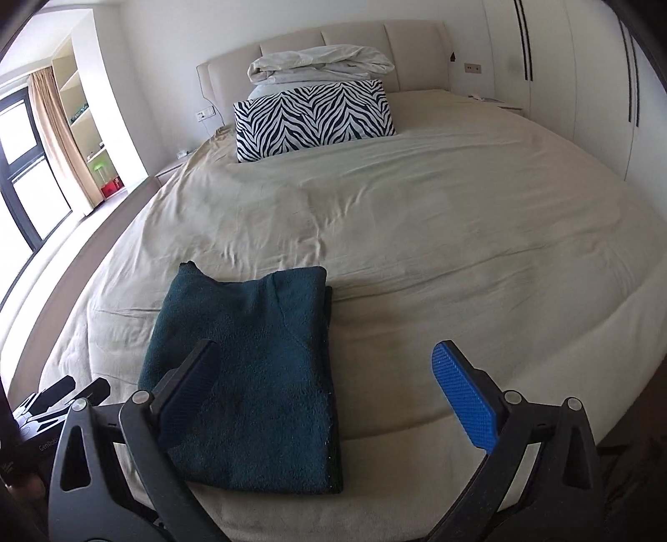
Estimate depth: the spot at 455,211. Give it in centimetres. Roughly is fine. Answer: The spot at 455,211 sits about 39 cm away.
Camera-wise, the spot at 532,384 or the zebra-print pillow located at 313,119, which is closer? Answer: The spot at 532,384 is in front.
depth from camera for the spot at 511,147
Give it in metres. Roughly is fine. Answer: 0.55 m, roughly.
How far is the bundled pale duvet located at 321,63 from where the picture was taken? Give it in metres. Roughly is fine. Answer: Around 0.82 m.
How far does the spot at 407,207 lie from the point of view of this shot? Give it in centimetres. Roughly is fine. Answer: Estimated at 42 cm.
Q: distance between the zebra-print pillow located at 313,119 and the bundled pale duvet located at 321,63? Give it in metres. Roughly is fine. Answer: About 0.37 m.
